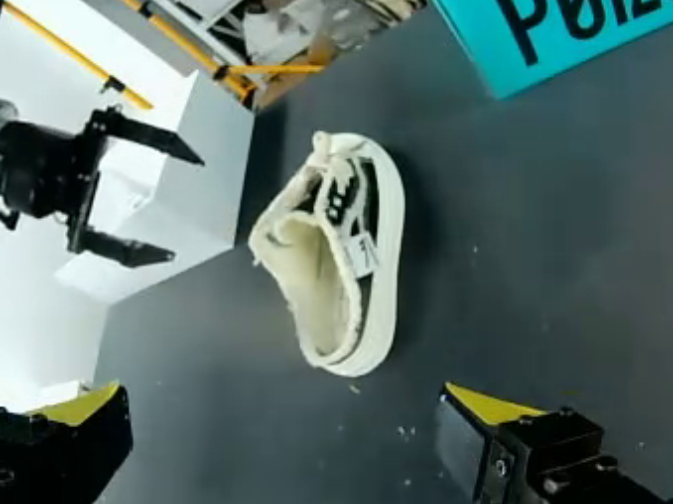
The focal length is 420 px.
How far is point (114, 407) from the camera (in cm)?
10.1
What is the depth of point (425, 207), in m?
0.393
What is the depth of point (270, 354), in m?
0.443
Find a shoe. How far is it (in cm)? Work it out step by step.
Pixel: (326, 201)
Edges: (250, 247), (398, 258)
Size in pixels = √((398 − 250)² + (258 − 247)²) = 148 px
True size ≈ 13.1 cm
Distance = focal length × true size / size in pixels = 420 × 13.1 / 148 = 37.2 cm
